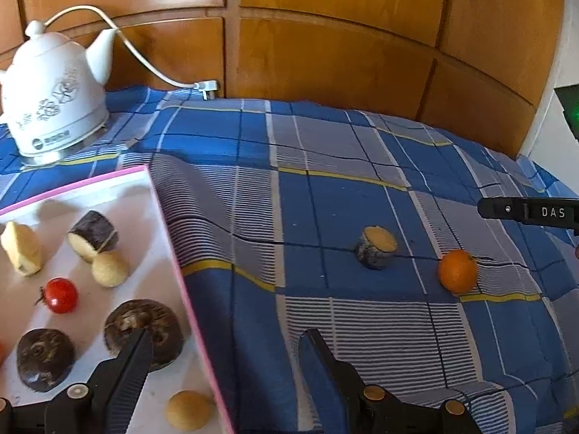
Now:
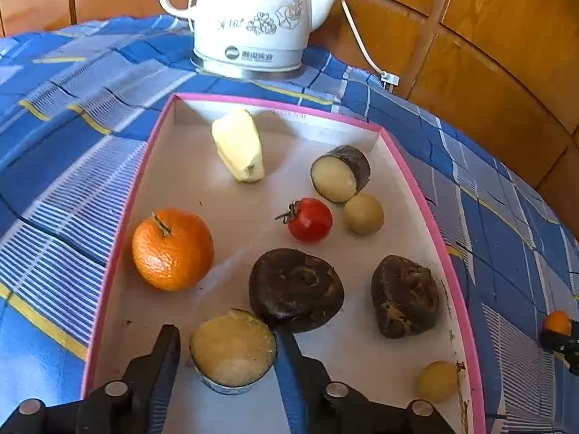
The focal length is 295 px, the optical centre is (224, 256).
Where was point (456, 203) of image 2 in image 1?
[267, 193]
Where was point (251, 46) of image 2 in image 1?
[48, 132]
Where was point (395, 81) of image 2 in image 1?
[211, 86]
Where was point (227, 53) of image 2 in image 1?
[35, 145]
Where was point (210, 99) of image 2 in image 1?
[5, 210]
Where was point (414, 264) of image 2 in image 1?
[140, 305]
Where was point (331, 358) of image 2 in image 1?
hidden
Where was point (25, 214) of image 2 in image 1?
out of view
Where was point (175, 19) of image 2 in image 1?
hidden
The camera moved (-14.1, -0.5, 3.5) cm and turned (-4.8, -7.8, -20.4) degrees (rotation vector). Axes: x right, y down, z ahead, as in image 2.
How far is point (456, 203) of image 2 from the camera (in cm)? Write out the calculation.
In image 1: (267, 193)
Lens distortion: too large to triangulate
Depth ≈ 23.5 cm
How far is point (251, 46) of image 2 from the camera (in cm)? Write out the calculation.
In image 1: (48, 132)
Lens distortion: too large to triangulate
Depth ≈ 27.3 cm
